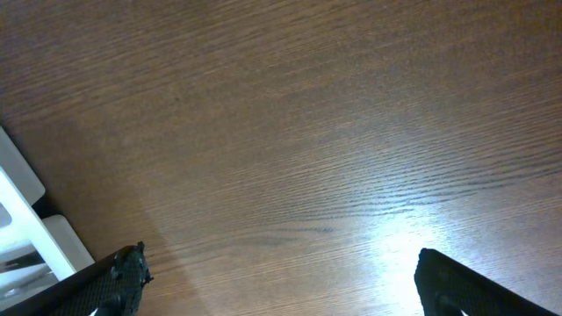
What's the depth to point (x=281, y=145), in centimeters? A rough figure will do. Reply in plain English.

The camera sees point (x=281, y=145) at a depth of 25 cm.

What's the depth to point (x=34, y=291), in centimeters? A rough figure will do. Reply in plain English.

The camera sees point (x=34, y=291) at a depth of 29 cm.

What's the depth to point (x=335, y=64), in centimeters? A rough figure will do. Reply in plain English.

The camera sees point (x=335, y=64) at a depth of 23 cm.

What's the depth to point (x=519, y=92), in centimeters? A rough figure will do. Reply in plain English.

The camera sees point (x=519, y=92) at a depth of 23 cm.

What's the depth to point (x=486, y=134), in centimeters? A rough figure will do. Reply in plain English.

The camera sees point (x=486, y=134) at a depth of 24 cm.

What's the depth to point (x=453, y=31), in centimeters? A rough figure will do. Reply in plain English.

The camera sees point (x=453, y=31) at a depth of 22 cm.

